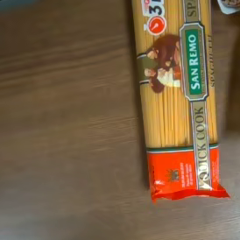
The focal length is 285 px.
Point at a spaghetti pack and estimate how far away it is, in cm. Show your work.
Pixel: (180, 94)
Opposite edges: (140, 97), (214, 90)
Apparent size = √((214 - 140)² + (97 - 90)²) = 74 px
Actual size ≈ 8.1 cm
Depth = focal length · actual size / apparent size = 285 · 8.1 / 74 = 31.2 cm
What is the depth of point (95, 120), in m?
0.354
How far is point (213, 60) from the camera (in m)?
0.329
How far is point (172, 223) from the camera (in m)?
0.361
